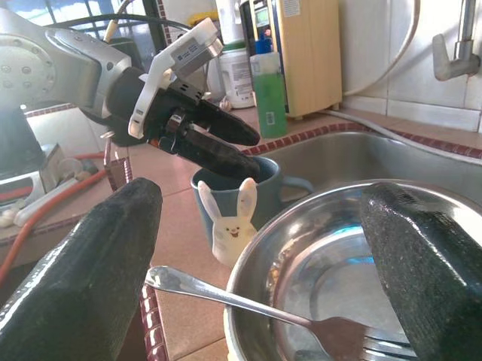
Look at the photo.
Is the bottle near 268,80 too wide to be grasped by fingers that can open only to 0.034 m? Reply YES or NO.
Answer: YES.
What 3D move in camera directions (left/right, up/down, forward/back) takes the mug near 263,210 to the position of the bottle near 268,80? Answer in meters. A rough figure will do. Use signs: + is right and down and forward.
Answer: (+0.03, -0.22, +0.36)
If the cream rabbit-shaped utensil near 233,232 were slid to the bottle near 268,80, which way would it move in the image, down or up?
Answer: up
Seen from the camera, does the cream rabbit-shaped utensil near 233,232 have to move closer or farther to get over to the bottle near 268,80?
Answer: farther
